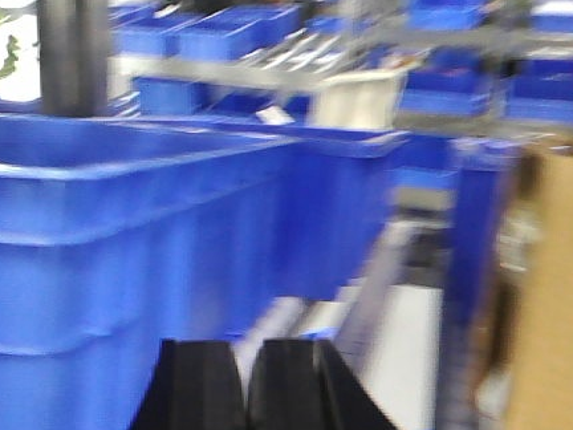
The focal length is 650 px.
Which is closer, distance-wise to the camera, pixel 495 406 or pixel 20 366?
pixel 20 366

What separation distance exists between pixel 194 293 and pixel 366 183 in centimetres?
32.6

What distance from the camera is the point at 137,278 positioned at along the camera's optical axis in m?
0.33

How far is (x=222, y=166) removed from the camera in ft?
1.39

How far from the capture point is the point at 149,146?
690 millimetres

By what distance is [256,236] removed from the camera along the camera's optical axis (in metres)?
0.55

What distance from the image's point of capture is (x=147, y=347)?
352 millimetres

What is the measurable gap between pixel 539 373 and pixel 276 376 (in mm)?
256

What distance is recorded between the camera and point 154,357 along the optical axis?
1.175 ft

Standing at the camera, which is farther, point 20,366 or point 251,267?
point 251,267

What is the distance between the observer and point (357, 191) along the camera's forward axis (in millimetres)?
666

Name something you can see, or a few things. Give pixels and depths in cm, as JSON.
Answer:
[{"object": "blue bin", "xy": [21, 297], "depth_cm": 26.8}]

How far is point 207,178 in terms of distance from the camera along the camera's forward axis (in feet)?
1.31

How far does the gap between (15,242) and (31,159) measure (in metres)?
0.49

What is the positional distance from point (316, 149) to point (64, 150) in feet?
0.94

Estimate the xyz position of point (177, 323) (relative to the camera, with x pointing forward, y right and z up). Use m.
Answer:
(0.391, -0.066, -0.065)

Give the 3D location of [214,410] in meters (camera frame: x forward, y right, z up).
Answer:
(0.095, -0.011, -0.028)
